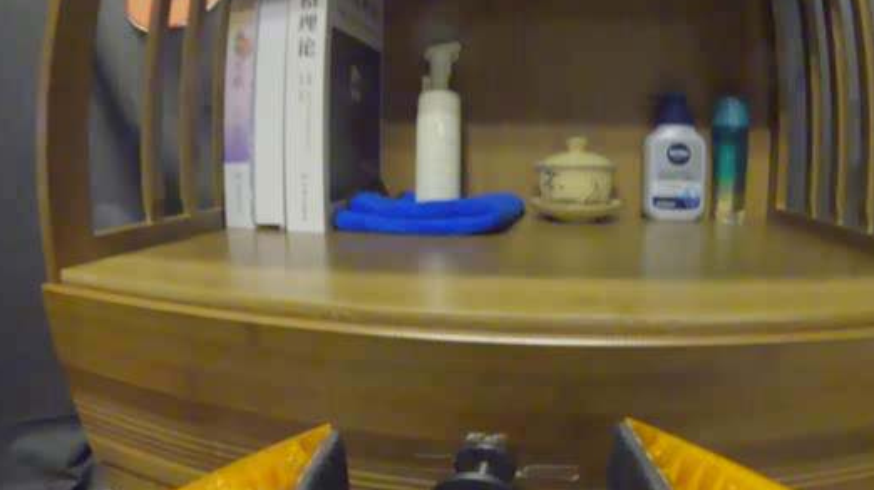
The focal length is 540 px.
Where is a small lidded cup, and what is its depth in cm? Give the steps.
Position in the image: (575, 178)
Opposite edges: (533, 178), (616, 178)
Apparent size = 616 - 533 = 83 px
Actual size ≈ 7.6 cm
Distance from the camera = focal length · actual size / apparent size = 540 · 7.6 / 83 = 49.4 cm
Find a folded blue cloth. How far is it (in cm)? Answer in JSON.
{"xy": [427, 213], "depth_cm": 42.7}
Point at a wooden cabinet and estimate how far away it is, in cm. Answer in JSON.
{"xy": [188, 397], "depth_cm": 22.5}
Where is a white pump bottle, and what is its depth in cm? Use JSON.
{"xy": [439, 129], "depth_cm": 50.7}
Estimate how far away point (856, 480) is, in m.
0.195
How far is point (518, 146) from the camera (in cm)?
54.7
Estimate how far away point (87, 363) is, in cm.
23.1
